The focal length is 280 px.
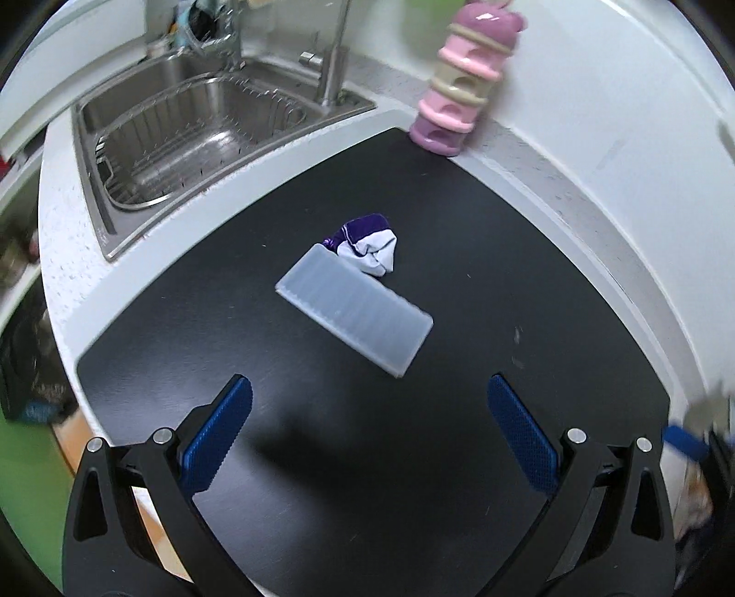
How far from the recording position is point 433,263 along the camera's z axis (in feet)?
0.79

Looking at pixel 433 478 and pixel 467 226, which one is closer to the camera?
pixel 433 478

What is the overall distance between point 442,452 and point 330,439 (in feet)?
0.26

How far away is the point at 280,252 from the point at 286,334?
0.222 feet

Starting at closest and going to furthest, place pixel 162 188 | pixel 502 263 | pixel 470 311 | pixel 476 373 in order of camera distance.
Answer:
pixel 476 373
pixel 470 311
pixel 502 263
pixel 162 188

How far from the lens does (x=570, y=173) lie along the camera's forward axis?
0.28m

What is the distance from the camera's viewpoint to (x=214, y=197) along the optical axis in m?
0.23

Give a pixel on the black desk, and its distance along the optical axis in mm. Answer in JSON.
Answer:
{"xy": [528, 257], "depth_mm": 275}

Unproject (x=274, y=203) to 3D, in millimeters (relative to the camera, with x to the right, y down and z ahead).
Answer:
(-83, -84, 235)

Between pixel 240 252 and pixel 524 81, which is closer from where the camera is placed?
pixel 240 252

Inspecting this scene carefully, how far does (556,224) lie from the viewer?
1.056ft

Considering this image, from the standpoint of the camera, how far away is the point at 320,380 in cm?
17.9

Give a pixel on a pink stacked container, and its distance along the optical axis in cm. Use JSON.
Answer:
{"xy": [460, 87], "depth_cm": 23.7}

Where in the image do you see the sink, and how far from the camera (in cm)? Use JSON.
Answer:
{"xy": [193, 133], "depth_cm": 41.8}

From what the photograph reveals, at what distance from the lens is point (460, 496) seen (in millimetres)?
159

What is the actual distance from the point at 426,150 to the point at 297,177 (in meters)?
0.17

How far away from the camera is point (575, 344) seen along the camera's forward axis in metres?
0.24

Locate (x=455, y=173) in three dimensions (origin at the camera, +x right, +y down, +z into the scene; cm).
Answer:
(10.9, -15.2, 31.1)

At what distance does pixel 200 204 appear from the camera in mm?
221

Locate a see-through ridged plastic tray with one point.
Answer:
[354, 317]

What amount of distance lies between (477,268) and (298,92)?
37.9 cm
